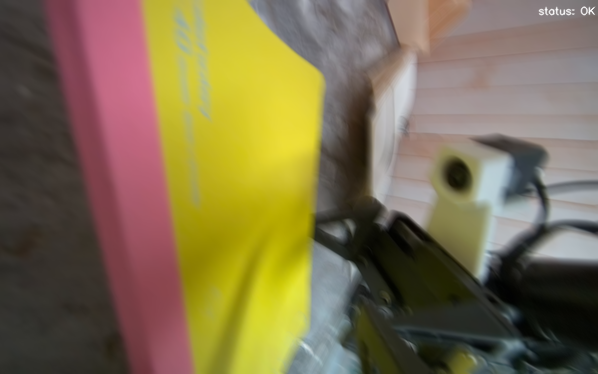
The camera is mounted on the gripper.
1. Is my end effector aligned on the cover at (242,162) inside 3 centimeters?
no
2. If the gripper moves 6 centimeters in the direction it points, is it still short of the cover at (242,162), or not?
no
